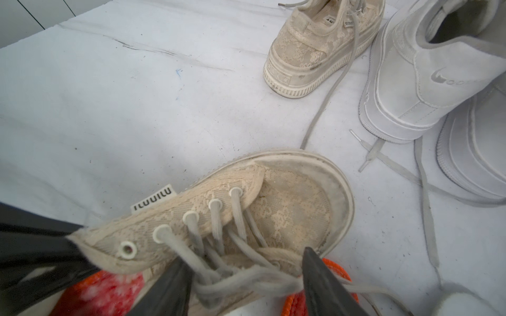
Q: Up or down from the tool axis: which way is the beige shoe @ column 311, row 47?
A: To aim directly at the beige shoe @ column 311, row 47, the end effector must shift, in its own frame, up.
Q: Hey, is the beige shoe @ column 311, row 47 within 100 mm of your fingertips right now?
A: No
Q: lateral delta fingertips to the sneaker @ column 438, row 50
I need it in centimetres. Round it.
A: I need to move sideways to line up with the sneaker @ column 438, row 50, and the move is 17 cm right.
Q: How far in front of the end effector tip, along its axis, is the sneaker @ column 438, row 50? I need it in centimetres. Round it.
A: To be level with the sneaker @ column 438, row 50, the gripper must still advance 12 cm.
